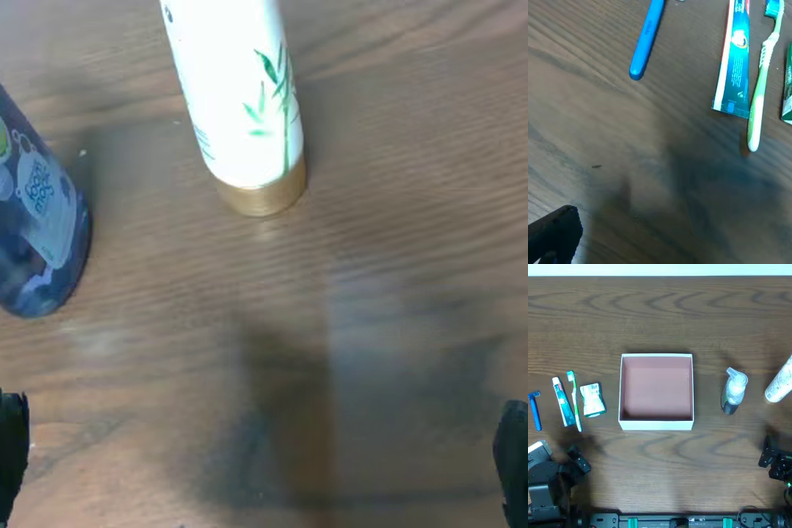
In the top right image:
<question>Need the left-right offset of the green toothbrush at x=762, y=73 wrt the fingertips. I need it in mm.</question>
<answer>69 mm to the right.</answer>
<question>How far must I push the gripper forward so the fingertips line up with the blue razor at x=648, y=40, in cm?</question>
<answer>14.8 cm forward.</answer>
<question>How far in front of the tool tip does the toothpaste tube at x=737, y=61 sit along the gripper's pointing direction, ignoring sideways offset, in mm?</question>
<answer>That'd be 144 mm.</answer>
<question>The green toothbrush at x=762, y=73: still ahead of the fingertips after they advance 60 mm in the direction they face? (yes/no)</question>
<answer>Yes</answer>
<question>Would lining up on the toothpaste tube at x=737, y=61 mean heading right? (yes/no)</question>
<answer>Yes</answer>
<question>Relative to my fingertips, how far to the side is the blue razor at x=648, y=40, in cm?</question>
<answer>Roughly 3.3 cm to the left for the blue razor at x=648, y=40.</answer>
